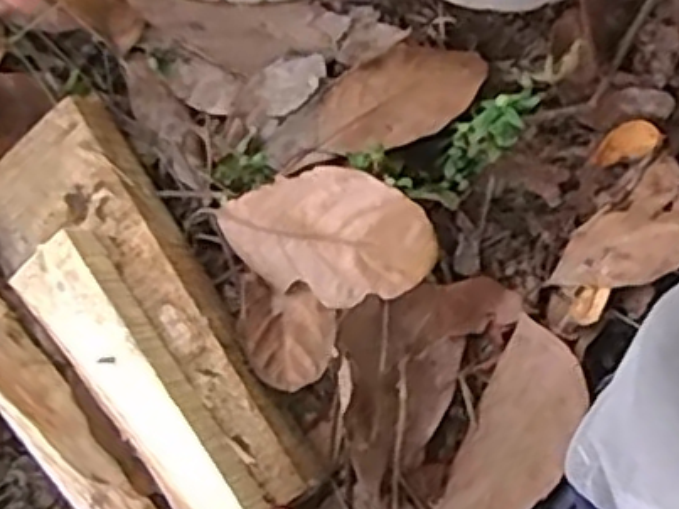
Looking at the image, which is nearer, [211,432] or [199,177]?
[211,432]

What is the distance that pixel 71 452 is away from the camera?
452 mm

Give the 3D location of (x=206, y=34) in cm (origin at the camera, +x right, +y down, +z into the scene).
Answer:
(-7.7, -12.6, 54.6)

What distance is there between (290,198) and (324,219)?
0.79 inches

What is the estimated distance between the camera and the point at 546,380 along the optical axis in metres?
0.453

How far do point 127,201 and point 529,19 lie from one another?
0.855 feet

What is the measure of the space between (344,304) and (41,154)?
17.5 centimetres

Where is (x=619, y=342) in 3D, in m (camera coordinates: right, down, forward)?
(0.142, 0.045, 0.490)

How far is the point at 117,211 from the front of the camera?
470mm

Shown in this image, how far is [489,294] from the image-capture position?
0.497m

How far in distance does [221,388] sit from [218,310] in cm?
4.0

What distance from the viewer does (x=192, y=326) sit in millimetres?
456

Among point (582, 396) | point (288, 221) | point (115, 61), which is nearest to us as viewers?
point (582, 396)

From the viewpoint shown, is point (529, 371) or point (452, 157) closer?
point (529, 371)

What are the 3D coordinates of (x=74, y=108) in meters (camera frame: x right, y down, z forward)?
(-0.135, -0.074, 0.479)

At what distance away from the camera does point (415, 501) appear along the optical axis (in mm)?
466

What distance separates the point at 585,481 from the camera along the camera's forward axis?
379 mm

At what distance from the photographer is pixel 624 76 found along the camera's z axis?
0.534 metres

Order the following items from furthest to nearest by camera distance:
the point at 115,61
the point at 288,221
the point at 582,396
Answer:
the point at 115,61
the point at 288,221
the point at 582,396

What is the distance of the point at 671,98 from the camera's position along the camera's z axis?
0.527 meters

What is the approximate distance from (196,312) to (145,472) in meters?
0.085

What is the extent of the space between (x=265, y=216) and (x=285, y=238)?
1.5 cm

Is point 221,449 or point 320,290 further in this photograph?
point 320,290
